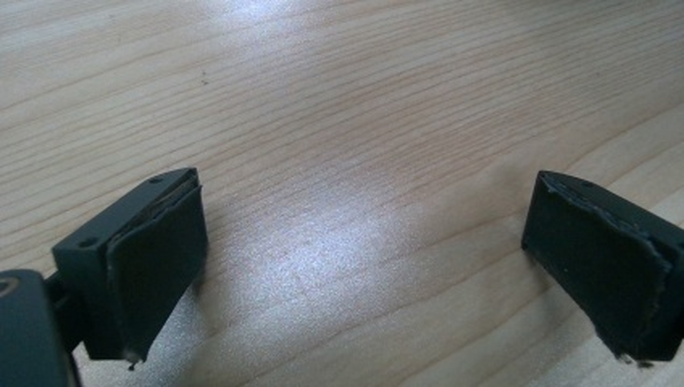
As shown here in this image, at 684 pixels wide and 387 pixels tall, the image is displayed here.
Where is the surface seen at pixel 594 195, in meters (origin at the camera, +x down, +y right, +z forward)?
(0.000, 0.053, 0.073)

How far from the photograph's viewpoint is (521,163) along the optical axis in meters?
0.110

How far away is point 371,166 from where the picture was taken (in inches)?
4.26

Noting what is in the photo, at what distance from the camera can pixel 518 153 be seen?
0.366 feet

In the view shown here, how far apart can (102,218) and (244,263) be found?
39mm

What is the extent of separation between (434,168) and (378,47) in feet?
0.170

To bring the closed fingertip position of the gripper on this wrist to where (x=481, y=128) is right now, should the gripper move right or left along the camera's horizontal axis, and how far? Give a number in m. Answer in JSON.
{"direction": "right", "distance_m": 0.036}

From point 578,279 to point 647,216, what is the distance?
0.018 metres

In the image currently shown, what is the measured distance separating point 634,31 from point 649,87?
1.09 inches

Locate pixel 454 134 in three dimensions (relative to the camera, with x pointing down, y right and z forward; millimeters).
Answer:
(-19, 36, 114)

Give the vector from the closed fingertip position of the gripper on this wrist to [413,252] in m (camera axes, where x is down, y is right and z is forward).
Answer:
(0.014, 0.010, -0.014)

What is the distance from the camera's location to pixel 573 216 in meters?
0.073

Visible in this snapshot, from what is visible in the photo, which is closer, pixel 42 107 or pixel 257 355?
pixel 257 355

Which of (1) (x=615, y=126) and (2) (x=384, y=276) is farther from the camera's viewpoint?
(1) (x=615, y=126)

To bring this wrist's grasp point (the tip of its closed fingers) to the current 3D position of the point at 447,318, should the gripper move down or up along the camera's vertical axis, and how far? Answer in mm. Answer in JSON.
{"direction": "down", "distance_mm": 31}

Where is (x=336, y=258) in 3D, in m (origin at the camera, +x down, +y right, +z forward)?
(0.018, -0.002, 0.097)

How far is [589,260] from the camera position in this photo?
0.070 m

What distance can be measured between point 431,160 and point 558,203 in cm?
4.0

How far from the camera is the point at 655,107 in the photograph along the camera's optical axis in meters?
0.120

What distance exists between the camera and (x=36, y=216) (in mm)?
99

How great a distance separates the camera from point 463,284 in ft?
0.311

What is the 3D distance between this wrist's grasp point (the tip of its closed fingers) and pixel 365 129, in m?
0.023

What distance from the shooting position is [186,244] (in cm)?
7.8

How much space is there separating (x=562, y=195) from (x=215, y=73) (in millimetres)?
111

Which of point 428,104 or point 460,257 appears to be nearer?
point 460,257
